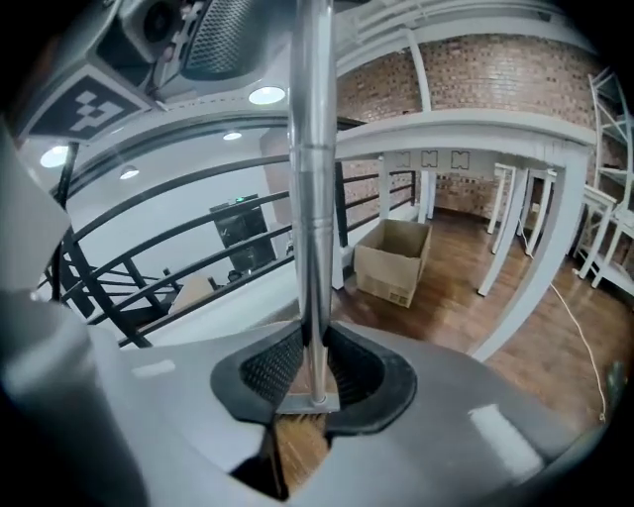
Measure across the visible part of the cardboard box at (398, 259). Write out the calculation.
True size: about 29.1 cm
Opposite edges: (355, 245), (423, 268)
Size in the image = sqrt((423 - 355)^2 + (268 - 245)^2) = 72 px
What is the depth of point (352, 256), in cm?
104.1
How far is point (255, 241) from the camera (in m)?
0.657
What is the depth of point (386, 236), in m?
0.938
